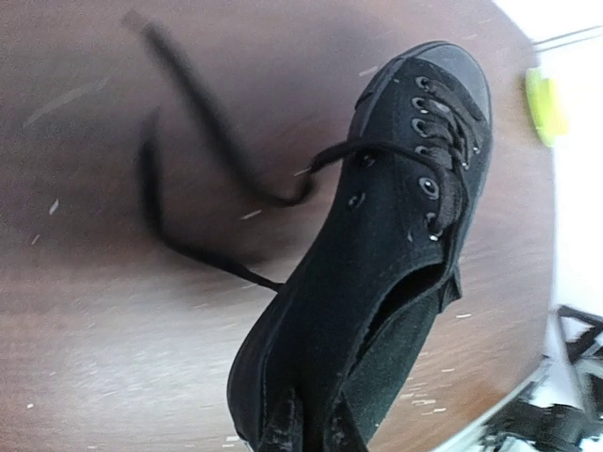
deeper of point [532, 26] and point [89, 170]: Point [532, 26].
point [129, 411] camera depth: 16 cm.
depth of point [211, 185]: 19 cm.
